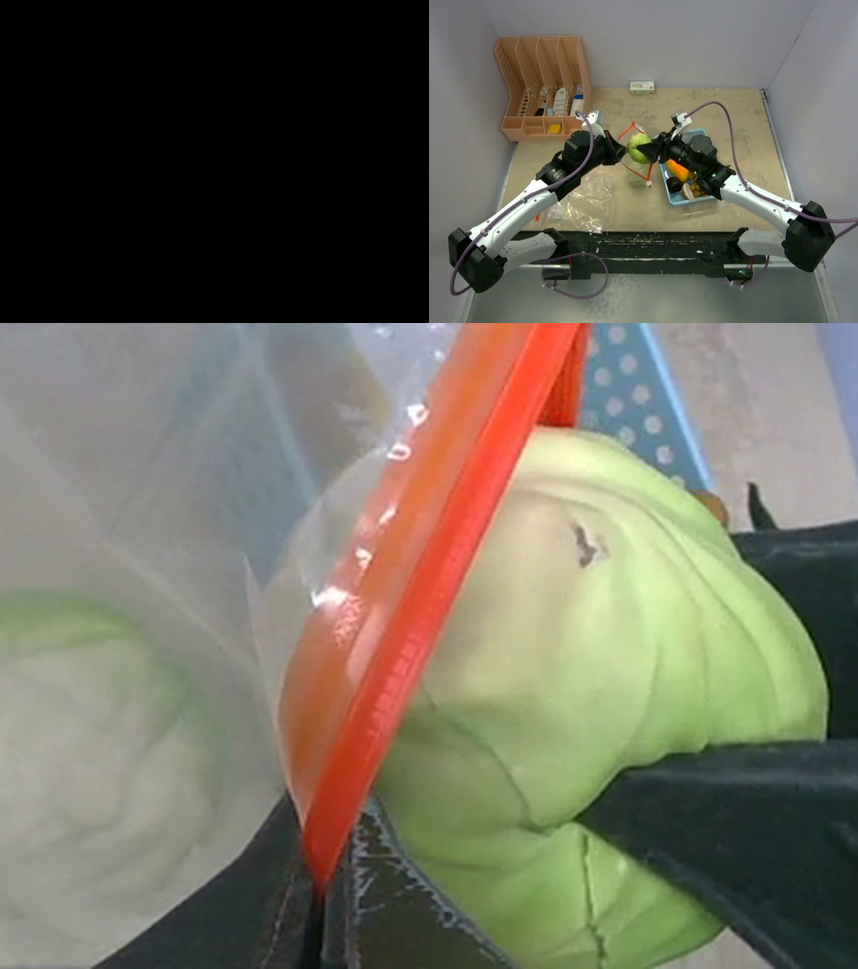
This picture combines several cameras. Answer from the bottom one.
> How do point (368, 619) and point (661, 779) compare, which is closer to the camera?
A) point (661, 779) B) point (368, 619)
B
> How do the bag at (16, 433) and point (823, 582) compare, which is closer to the camera?
A) the bag at (16, 433) B) point (823, 582)
B
> How do point (34, 962) and point (607, 634) compare, which is closer to the camera?
A) point (34, 962) B) point (607, 634)
B
